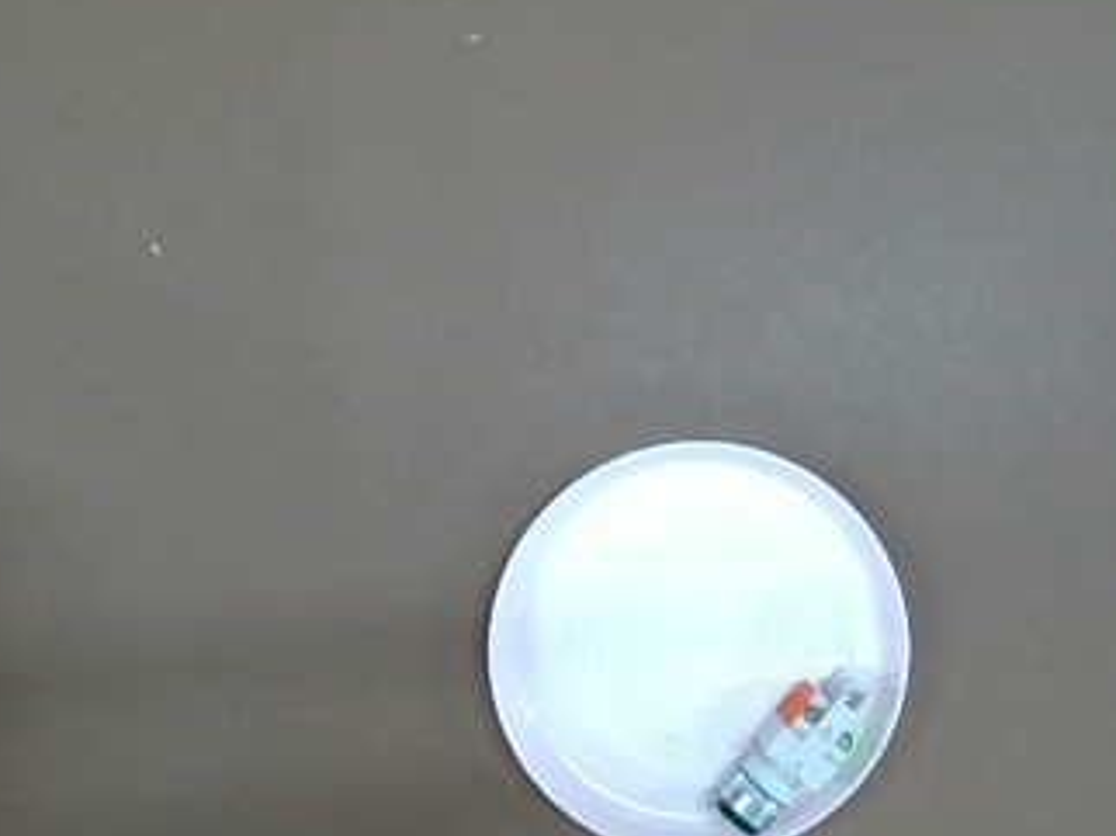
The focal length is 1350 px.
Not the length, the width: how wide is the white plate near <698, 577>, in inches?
About 7.3 inches, judging by the image.
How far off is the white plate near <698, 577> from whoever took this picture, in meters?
Looks like 0.600 meters.
